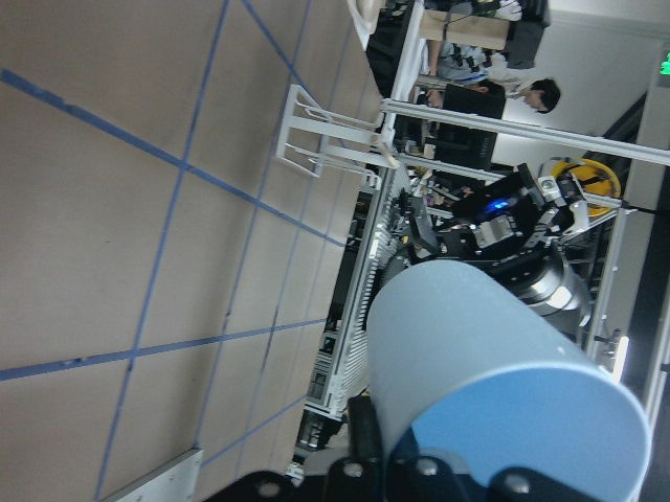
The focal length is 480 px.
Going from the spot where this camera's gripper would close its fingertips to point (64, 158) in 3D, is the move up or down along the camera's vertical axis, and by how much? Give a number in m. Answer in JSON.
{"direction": "up", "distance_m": 0.130}

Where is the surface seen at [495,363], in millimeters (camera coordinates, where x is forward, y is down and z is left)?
(130, 30, -42)

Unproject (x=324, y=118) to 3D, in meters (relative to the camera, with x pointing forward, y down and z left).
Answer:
(0.796, -0.217, 0.026)

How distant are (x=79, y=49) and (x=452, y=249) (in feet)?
1.141

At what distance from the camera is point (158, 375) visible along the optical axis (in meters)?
0.560

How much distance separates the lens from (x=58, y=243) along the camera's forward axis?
391mm

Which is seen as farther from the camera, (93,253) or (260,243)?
(260,243)

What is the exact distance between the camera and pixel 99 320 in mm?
453

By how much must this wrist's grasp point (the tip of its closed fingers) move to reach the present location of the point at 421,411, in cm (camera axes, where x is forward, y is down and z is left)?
(-3.1, -1.5, -1.0)

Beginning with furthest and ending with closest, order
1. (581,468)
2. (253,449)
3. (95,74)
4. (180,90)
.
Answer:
(253,449) → (180,90) → (95,74) → (581,468)

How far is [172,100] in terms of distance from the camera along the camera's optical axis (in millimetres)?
468

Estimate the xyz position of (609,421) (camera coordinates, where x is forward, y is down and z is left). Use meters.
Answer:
(0.162, 0.058, -0.091)

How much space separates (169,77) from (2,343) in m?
0.268

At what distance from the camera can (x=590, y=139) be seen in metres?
1.016

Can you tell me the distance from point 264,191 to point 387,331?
531 millimetres

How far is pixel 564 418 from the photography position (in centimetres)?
17.6

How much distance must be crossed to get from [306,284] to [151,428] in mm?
408

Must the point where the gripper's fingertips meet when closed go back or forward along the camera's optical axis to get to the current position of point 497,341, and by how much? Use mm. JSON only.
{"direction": "back", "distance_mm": 20}

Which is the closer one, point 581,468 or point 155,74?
point 581,468

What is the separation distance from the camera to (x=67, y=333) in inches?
16.60

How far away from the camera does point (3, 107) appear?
1.064 ft

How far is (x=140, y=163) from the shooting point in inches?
17.76

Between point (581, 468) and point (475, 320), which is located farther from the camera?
point (581, 468)

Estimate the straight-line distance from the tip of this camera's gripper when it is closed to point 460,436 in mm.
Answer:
56

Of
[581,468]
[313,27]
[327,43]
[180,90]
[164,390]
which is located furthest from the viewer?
[327,43]

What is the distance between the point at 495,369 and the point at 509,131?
3.177ft

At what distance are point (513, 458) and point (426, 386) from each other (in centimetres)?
8.5
